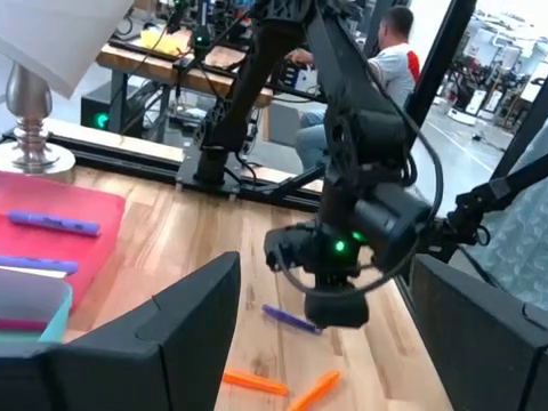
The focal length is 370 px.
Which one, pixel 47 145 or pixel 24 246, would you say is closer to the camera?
pixel 24 246

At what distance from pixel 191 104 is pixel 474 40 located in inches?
147.44

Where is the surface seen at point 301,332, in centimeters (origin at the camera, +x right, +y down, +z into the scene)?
(3.9, 17.4, 50.1)

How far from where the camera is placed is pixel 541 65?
424.2 cm

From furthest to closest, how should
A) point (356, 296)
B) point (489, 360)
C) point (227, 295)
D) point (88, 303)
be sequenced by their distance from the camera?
1. point (88, 303)
2. point (356, 296)
3. point (227, 295)
4. point (489, 360)

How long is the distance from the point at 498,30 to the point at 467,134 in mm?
1302

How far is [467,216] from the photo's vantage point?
32.30 inches

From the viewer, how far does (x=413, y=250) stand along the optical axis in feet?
1.072

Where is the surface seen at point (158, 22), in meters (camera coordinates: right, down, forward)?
(-0.677, -1.075, 2.217)

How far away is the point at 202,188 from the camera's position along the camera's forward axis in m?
0.749

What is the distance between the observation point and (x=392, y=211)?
13.05 inches

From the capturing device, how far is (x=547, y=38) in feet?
13.609

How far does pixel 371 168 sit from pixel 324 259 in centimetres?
11.8

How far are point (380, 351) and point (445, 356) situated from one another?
466 millimetres

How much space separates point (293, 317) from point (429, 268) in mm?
443

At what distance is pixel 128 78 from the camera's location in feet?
5.819

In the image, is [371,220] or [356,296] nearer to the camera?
[371,220]

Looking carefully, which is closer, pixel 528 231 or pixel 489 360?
pixel 489 360

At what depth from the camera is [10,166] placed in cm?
60.8

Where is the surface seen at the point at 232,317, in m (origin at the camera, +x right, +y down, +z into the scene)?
(-0.011, 0.029, 0.096)

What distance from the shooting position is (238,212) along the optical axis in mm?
729

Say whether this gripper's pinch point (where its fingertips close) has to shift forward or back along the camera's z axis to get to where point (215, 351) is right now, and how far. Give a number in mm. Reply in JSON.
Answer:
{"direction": "back", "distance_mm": 25}

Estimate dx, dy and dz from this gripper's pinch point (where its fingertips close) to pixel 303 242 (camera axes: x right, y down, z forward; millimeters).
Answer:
(16, 22, 309)

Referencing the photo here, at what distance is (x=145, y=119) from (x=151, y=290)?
207.3 cm

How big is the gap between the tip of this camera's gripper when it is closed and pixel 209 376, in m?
0.045

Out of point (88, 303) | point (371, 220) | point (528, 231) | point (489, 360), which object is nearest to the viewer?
point (489, 360)

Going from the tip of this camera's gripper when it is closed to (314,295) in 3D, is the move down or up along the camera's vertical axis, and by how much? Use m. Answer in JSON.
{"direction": "down", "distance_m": 0.074}
